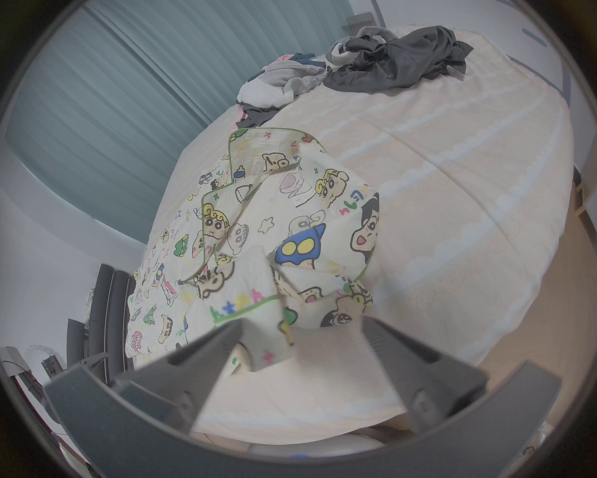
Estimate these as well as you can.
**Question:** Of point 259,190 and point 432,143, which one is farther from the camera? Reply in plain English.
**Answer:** The farther one is point 259,190.

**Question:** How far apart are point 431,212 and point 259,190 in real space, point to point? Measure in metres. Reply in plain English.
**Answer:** I'd say 0.212 m.

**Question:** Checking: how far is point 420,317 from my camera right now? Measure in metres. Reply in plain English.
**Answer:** Approximately 0.088 m.

